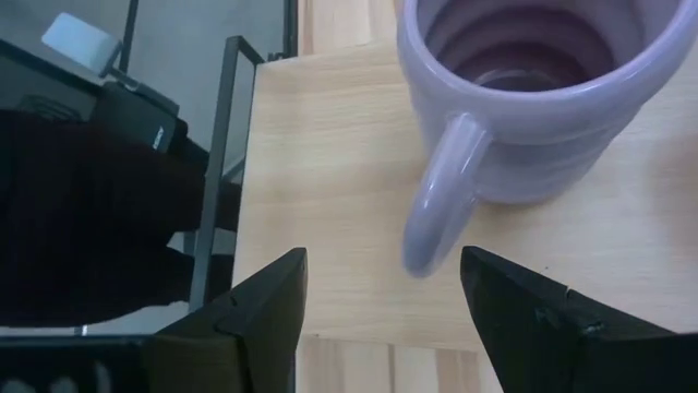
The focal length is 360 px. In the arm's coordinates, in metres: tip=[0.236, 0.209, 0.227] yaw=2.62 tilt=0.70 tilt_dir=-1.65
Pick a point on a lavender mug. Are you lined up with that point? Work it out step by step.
Lavender mug: pixel (585, 44)
Spot straight below the gripper: (427, 274)
Gap right in the picture: about 0.077 m
Gap up in the picture: about 0.089 m
Picture right, in the arm's axes = (cos(yaw), sin(yaw)) = (cos(2.62), sin(2.62)) = (-0.867, 0.498)
Picture up, in the arm's axes = (-sin(yaw), cos(yaw)) = (-0.498, -0.867)
Move = gap right * picture right + gap up * picture up = 0.077 * (-0.867, 0.498) + 0.089 * (-0.498, -0.867) = (-0.111, -0.039) m
Target = tip + move = (0.236, 0.209) + (-0.111, -0.039) = (0.125, 0.170) m
Length of the move = sqrt((-0.111)^2 + (-0.039)^2) = 0.118 m
Lined up (within 0.02 m)? 0.118 >= 0.02, so no
